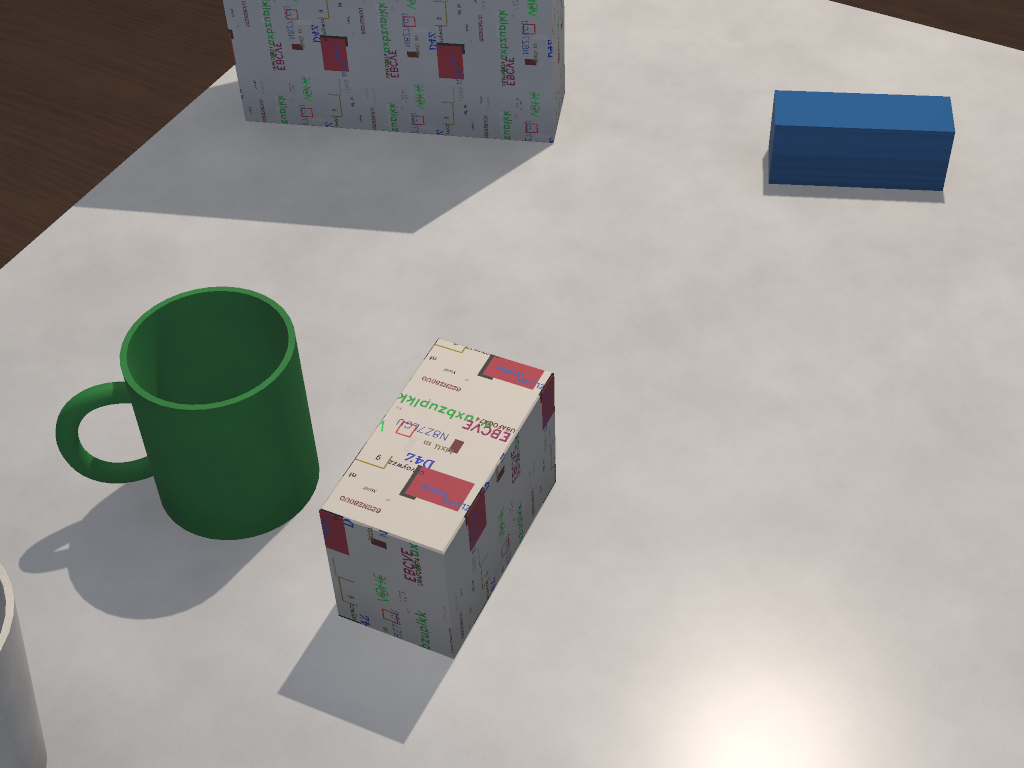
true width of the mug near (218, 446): 10.8 centimetres.
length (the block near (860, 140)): 10.0 centimetres.
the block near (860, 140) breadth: 5.3 centimetres.
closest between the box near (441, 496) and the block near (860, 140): The box.
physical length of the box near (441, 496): 13.4 centimetres.
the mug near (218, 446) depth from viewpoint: 68.7 centimetres.
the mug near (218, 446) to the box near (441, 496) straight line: 10.8 centimetres.
